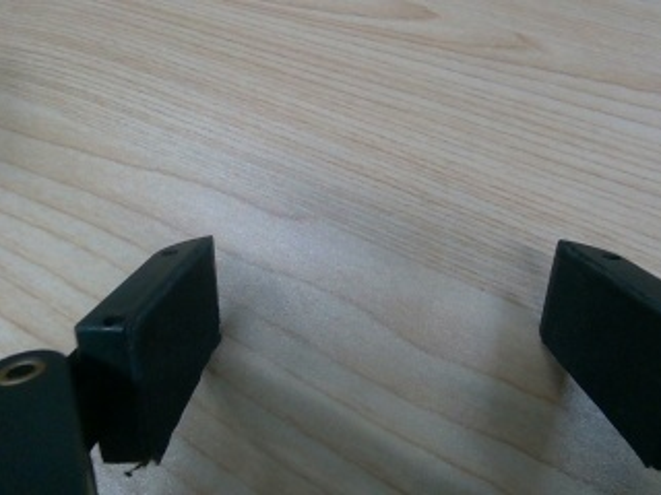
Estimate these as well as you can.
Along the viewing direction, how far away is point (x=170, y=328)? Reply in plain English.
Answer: The distance from the camera to point (x=170, y=328) is 7.1cm.
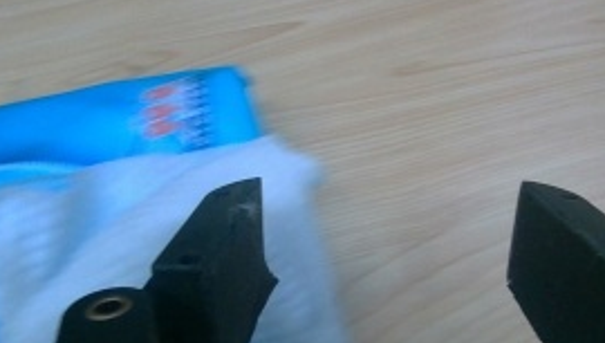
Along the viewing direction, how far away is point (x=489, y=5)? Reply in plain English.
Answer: The distance from the camera to point (x=489, y=5) is 27.5cm.
